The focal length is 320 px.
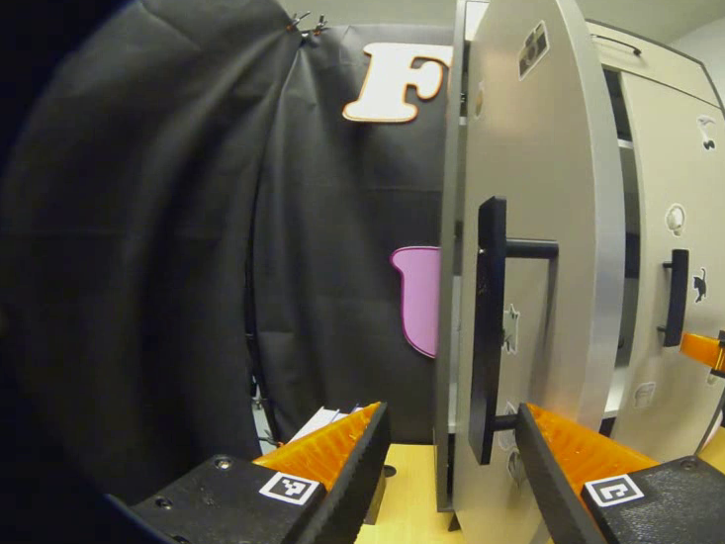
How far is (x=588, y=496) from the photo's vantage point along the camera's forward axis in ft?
0.160

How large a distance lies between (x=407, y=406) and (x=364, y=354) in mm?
180

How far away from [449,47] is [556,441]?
3.214ft

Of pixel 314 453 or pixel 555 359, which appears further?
pixel 555 359

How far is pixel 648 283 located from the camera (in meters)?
0.276

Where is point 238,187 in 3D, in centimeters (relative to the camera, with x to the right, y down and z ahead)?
(-27.8, -19.8, 62.9)

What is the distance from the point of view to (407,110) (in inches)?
26.66

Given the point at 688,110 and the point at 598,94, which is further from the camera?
the point at 688,110

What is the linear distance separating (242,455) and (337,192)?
2.437 ft

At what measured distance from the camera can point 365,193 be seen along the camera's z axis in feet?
2.300

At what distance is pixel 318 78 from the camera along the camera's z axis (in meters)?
0.718

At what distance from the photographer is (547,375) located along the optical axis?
136 millimetres

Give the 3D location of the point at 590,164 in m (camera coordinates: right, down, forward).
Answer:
(0.096, -0.055, 0.104)

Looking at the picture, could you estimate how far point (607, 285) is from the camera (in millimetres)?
100

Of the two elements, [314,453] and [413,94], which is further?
[413,94]

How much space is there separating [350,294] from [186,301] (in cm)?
36.1

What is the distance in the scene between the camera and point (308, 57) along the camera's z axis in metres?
0.722
